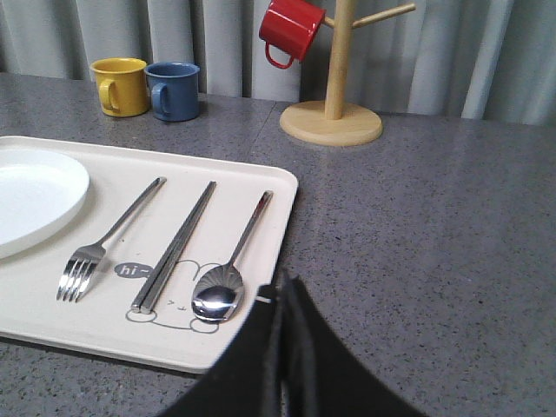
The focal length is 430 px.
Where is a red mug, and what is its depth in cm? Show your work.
Location: (290, 25)
Edges: (264, 20), (310, 43)
Size in the image = √((310 - 264)² + (43 - 20)²) = 51 px
True size ≈ 6.8 cm
Distance from the camera = focal length · true size / size in the image = 430 · 6.8 / 51 = 57.3 cm
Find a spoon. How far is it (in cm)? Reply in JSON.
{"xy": [217, 299], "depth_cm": 31.4}
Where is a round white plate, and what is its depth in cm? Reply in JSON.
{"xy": [43, 182], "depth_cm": 44.9}
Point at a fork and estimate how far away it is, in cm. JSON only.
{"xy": [85, 258], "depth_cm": 33.4}
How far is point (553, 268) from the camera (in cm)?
37.2
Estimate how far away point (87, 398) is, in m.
0.256
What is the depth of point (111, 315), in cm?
30.7
